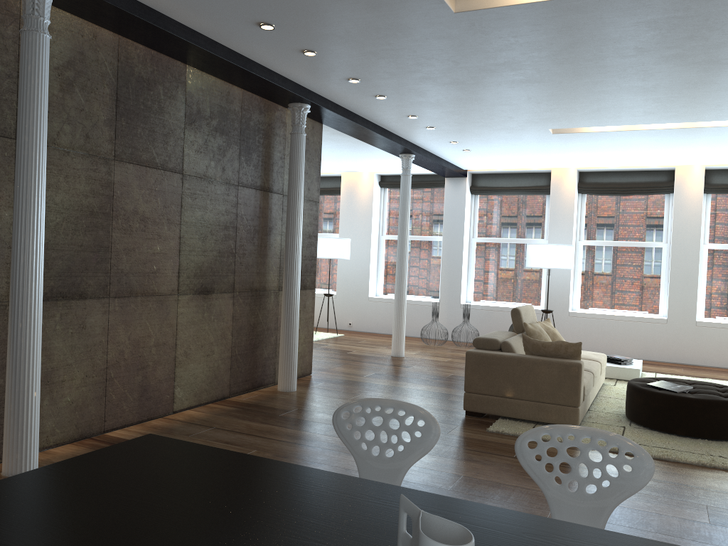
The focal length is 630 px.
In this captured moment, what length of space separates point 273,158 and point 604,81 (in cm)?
319

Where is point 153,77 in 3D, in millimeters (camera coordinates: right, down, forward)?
(-1633, -1512, 4884)

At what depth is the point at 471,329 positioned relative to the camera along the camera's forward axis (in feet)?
36.1

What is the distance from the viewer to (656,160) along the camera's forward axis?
912cm

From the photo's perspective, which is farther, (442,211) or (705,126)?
(442,211)

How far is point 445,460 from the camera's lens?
437 centimetres

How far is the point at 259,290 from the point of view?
6298mm

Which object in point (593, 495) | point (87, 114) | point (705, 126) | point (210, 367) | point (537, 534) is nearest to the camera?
point (537, 534)

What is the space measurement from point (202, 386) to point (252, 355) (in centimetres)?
76

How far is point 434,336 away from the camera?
11.3m

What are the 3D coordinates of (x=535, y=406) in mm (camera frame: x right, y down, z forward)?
(1471, 1142, 5403)

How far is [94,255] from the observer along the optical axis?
176 inches

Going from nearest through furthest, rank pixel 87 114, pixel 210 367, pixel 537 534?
pixel 537 534 < pixel 87 114 < pixel 210 367

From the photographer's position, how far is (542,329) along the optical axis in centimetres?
643

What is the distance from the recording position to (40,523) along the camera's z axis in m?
1.42

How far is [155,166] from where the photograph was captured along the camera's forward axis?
16.2ft

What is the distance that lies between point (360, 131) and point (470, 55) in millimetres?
2736

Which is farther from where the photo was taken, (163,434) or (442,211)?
(442,211)

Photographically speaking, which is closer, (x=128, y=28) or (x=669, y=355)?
(x=128, y=28)

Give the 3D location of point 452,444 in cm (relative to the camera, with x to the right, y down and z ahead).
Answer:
(67, 129, 475)

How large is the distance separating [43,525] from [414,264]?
10.6 metres

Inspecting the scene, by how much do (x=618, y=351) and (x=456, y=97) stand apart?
5745 mm

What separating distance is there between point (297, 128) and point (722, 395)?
4580 mm
